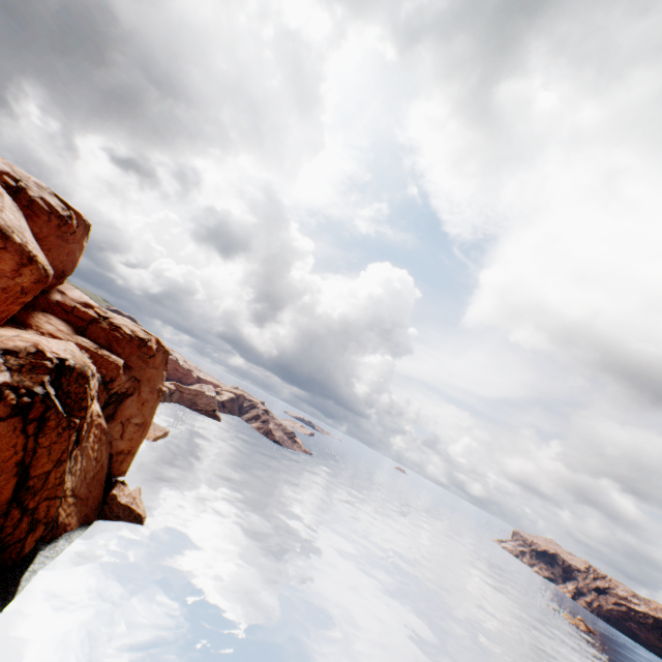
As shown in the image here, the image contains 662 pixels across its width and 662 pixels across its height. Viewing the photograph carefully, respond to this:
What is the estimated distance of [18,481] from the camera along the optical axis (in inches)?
949

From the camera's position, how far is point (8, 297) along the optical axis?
2667cm

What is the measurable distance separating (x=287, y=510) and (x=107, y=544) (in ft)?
132

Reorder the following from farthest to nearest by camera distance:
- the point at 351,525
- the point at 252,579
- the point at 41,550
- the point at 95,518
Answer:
the point at 351,525, the point at 252,579, the point at 95,518, the point at 41,550

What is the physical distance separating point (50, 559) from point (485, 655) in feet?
201

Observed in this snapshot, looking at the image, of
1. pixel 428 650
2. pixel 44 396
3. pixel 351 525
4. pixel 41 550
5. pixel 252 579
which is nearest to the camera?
pixel 44 396

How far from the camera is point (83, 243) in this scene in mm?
39438

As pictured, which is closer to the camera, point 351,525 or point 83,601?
point 83,601

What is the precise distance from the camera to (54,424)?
25.5m

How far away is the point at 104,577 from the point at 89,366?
734 inches

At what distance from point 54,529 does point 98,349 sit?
1966 centimetres

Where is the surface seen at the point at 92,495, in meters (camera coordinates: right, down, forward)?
(-25.86, 17.90, 35.91)

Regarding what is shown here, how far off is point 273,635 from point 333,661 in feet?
22.4

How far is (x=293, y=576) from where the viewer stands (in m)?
44.9

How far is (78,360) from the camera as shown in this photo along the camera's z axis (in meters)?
29.3

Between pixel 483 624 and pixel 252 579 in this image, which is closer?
pixel 252 579

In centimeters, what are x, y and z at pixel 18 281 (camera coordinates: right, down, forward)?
(-2524, -396, 2670)

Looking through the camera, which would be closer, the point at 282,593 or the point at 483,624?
the point at 282,593

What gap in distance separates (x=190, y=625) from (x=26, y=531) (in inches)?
616

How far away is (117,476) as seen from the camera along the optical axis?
46.6m

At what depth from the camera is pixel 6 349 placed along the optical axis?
960 inches

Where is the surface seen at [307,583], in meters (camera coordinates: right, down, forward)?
(-3.16, 34.38, 45.00)

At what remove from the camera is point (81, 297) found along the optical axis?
142 feet
